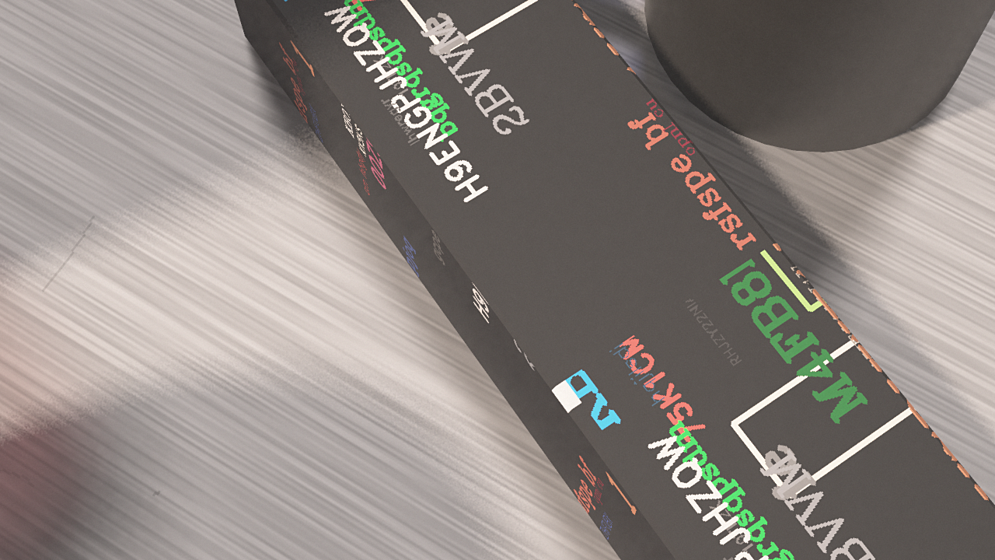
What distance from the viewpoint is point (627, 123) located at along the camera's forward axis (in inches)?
9.61

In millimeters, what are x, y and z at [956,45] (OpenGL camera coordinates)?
(82, 42, -260)

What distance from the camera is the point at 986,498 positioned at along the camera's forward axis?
21.9 cm

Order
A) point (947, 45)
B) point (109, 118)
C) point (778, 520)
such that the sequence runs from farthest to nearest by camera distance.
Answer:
point (109, 118) → point (947, 45) → point (778, 520)

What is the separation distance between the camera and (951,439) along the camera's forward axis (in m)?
0.261

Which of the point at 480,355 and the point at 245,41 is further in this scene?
the point at 245,41

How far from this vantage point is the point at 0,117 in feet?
0.943

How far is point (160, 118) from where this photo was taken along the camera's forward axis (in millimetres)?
287

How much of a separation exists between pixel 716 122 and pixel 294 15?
8.6cm

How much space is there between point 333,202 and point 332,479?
55mm

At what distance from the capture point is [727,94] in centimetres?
27.6

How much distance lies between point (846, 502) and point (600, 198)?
0.062 metres

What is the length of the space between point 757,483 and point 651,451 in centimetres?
1.7

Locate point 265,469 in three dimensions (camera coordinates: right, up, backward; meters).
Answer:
(-0.041, -0.034, -0.259)

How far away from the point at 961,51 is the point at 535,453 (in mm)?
106

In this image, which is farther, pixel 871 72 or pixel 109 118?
pixel 109 118

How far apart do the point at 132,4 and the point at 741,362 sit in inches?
5.90

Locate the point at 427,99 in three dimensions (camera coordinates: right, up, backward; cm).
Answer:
(-1.2, 3.1, -24.6)

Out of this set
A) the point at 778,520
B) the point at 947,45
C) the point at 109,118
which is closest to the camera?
the point at 778,520

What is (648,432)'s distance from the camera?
223 mm

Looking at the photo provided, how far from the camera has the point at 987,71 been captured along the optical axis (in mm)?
291

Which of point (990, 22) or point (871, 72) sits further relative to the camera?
point (990, 22)

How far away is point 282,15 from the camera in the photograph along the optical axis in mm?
253
